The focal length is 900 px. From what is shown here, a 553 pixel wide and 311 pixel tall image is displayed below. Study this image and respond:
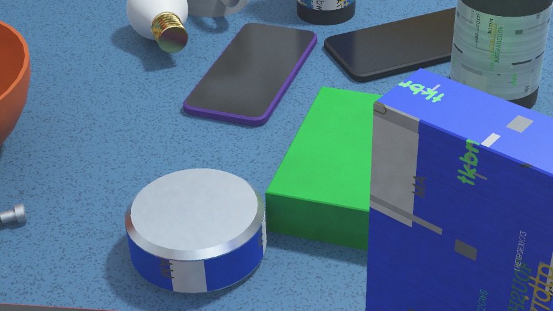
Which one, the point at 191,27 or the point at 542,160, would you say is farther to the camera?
the point at 191,27

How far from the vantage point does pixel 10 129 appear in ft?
2.010

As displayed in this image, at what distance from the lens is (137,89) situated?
2.357 feet

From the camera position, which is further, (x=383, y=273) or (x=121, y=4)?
(x=121, y=4)

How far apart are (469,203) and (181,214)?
8.53 inches

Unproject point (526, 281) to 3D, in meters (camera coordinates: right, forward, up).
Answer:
(0.103, 0.371, -0.052)

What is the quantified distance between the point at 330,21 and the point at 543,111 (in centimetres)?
21.0

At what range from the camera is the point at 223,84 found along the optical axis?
0.704m

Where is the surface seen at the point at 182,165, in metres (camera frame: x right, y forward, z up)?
(-0.067, 0.635, -0.007)

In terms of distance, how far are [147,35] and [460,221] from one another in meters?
0.444

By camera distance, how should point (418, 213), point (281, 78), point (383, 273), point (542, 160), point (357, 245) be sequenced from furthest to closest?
point (281, 78)
point (357, 245)
point (383, 273)
point (418, 213)
point (542, 160)

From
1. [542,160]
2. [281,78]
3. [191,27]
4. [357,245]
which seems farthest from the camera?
[191,27]

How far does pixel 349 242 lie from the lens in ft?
1.832

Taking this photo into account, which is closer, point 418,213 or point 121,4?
point 418,213

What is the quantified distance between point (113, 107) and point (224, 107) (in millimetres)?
90

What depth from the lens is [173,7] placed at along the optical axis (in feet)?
2.446

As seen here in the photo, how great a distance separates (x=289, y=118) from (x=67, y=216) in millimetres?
184

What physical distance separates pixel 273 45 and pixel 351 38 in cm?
6.7

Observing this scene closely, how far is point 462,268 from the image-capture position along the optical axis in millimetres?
393

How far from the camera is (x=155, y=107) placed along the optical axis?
69.6cm

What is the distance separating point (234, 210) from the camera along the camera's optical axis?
53.9cm

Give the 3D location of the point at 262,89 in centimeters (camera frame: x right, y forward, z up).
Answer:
(-1.1, 69.7, 5.2)

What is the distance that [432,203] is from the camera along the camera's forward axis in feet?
1.264
